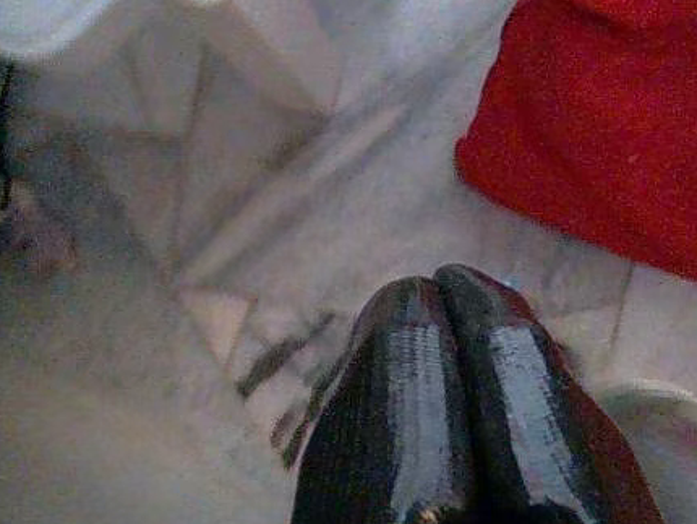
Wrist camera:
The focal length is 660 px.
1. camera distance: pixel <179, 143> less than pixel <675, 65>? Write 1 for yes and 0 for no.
0
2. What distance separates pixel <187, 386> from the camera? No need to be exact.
About 67 centimeters
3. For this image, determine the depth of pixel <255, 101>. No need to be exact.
About 65 centimeters
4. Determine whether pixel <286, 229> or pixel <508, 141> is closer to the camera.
Pixel <508, 141>
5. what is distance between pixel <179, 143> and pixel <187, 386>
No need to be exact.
About 24 centimeters
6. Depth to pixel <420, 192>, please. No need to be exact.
About 63 centimeters
